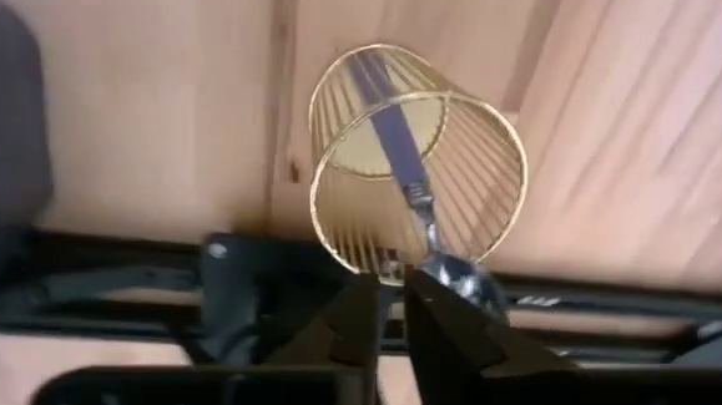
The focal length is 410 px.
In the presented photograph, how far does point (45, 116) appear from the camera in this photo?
21.1 centimetres

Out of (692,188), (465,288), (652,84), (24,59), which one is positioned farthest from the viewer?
(692,188)

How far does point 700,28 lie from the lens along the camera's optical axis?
0.23 m

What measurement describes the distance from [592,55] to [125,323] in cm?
32.6

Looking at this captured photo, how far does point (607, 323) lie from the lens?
1.114ft

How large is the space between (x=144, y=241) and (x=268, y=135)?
0.11 meters

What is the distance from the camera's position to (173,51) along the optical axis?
205 millimetres

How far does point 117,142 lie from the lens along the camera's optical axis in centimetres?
22.3

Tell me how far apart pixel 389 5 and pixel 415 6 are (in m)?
0.01

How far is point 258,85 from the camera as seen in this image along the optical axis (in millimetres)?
218

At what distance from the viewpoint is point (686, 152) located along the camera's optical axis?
270mm

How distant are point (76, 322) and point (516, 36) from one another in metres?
0.31

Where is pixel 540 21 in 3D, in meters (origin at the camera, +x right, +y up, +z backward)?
(0.096, 0.097, -0.219)

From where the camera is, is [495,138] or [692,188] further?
[692,188]

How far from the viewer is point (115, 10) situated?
19.3 cm

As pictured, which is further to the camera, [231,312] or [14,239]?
[231,312]

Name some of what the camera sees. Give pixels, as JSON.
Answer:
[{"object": "gold wire holder", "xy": [483, 172]}]

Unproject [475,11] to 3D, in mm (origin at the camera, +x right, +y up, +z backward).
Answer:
(60, 99, -213)
